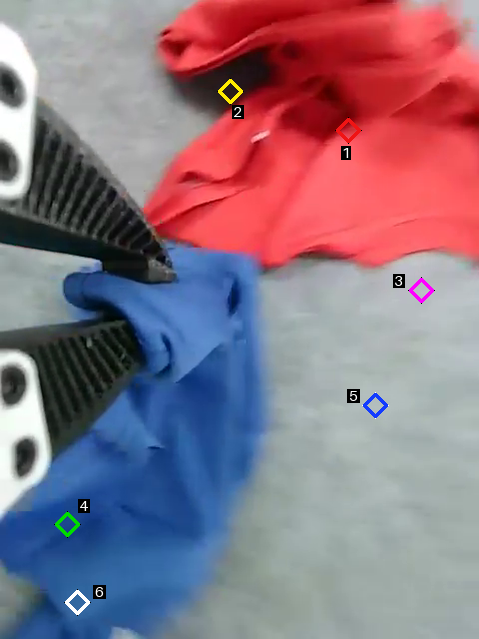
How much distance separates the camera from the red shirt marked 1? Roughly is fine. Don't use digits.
Twenty-seven centimetres.
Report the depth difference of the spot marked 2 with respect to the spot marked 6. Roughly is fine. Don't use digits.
Six centimetres.
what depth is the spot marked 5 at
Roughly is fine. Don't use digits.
Twenty-six centimetres.
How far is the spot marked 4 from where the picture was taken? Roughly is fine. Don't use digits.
Twenty-one centimetres.
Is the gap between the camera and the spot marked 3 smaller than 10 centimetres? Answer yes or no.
No.
